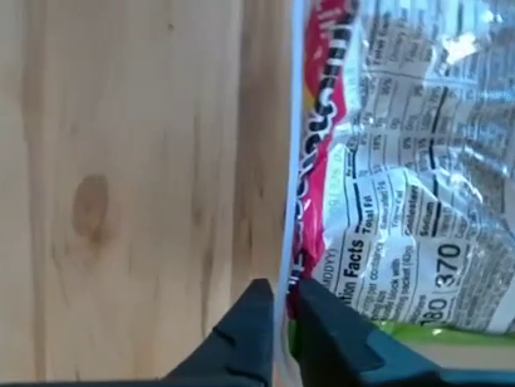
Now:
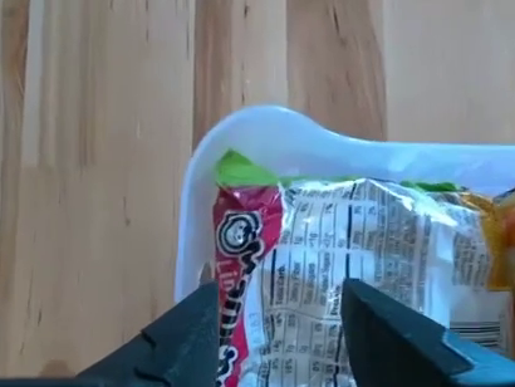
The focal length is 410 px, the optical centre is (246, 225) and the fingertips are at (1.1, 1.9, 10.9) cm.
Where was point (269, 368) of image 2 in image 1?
[357, 143]
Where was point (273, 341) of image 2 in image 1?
[364, 110]
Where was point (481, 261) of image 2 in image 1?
out of view
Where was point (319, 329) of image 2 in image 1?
[419, 94]
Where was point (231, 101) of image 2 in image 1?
out of view
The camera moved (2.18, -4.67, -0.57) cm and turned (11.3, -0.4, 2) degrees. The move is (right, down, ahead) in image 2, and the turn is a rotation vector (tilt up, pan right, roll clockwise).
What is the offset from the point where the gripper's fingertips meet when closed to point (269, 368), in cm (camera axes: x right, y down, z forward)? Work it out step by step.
In image 1: (357, 143)
Lens distortion: small
Corrected for the turn = (357, 143) rotated by (-11.3, 0.4, -2) degrees = (356, 221)
Shift in y = 221 - 368 = -147 px
Pixels from centre = 221 - 225 = -4 px
Depth = (focal length * move down - pixels from centre * move ahead) / shift = (410 * (-4.67) - (-4) * (-0.57)) / (-147) = (-1914.7 - 2.28) / (-147) = -1916.98 / (-147) = 13.0 cm
Right of the camera = (x - centre x) * depth / focal length = (269 - 246) * 13.0 / 410 = 0.7 cm
Down from the camera = (y - centre y) * depth / focal length = (368 - 225) * 13.0 / 410 = 4.5 cm
Offset = (right, down, depth) - fingertips = (0.7, 4.5, 13.0) - (1.1, 1.9, 10.9) = (-0.4, 2.6, 2.1) cm
Between the fingers? no
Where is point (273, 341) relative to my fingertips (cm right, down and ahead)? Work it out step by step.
In image 1: (364, 110)
Lens distortion: small
Corrected for the turn = (364, 110) rotated by (-11.3, 0.4, -2) degrees = (360, 190)
Shift in y = 190 - 341 = -151 px
Pixels from centre = 190 - 225 = -35 px
Depth = (focal length * move down - pixels from centre * move ahead) / shift = (410 * (-4.67) - (-35) * (-0.57)) / (-151) = (-1914.7 - 19.95) / (-151) = -1934.65 / (-151) = 12.8 cm
Right of the camera = (x - centre x) * depth / focal length = (273 - 246) * 12.8 / 410 = 0.8 cm
Down from the camera = (y - centre y) * depth / focal length = (341 - 225) * 12.8 / 410 = 3.6 cm
Offset = (right, down, depth) - fingertips = (0.8, 3.6, 12.8) - (1.1, 1.9, 10.9) = (-0.3, 1.7, 1.9) cm
Between the fingers? no
